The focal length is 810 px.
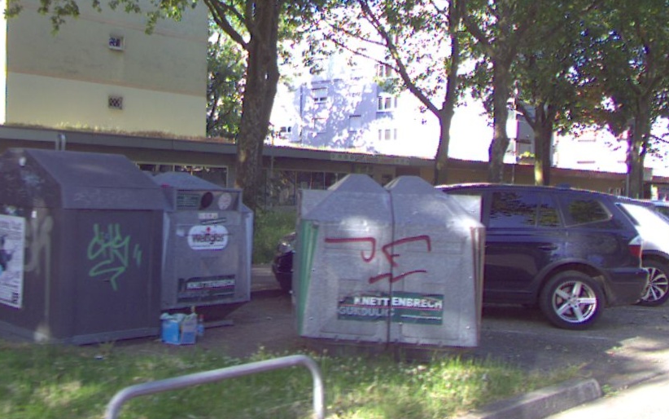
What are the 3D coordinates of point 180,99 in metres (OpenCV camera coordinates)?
(-7.67, -5.33, 39.75)

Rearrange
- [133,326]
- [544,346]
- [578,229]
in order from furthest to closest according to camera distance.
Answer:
[578,229], [544,346], [133,326]

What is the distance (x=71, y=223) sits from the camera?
6822 millimetres

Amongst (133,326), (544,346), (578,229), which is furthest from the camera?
(578,229)

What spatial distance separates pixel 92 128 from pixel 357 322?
25.8 metres

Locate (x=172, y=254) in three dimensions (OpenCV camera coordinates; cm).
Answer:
(-162, 44, 800)

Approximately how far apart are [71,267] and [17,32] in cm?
2831

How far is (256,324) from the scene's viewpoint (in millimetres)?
8792

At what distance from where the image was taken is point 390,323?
23.0 ft

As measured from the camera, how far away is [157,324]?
7.67 metres

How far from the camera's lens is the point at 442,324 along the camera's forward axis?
23.0ft

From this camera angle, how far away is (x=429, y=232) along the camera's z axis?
7000 mm

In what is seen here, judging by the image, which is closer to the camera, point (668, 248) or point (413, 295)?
point (413, 295)

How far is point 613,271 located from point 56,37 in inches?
1133

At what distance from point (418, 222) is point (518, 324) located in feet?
11.6

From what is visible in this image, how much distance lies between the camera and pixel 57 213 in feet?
22.3

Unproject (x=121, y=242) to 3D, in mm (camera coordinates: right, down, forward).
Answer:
(-1959, 294, 7275)

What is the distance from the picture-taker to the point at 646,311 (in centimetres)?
1184

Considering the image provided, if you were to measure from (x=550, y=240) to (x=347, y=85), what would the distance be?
67728 mm

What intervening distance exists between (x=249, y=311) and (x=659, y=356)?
4.17 meters

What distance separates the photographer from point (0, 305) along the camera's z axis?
7.41 metres

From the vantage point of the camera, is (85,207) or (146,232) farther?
(146,232)

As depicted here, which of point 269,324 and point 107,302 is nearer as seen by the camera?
point 107,302
